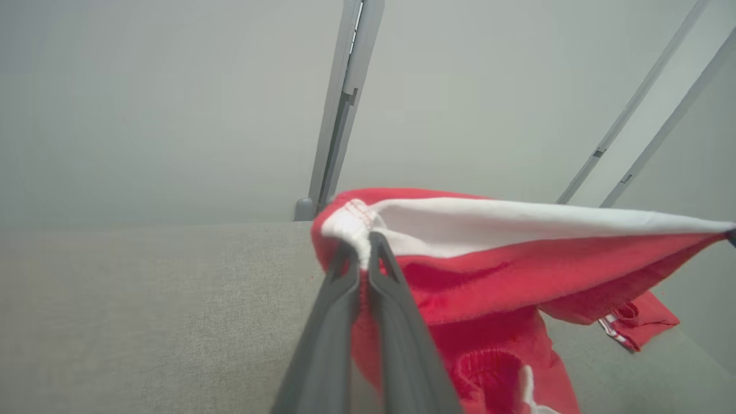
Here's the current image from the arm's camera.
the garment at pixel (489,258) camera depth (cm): 12.7
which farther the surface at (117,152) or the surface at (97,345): surface at (117,152)
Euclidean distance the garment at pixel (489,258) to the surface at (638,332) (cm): 40.1
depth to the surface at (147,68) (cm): 41.9
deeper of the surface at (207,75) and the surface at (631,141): surface at (631,141)
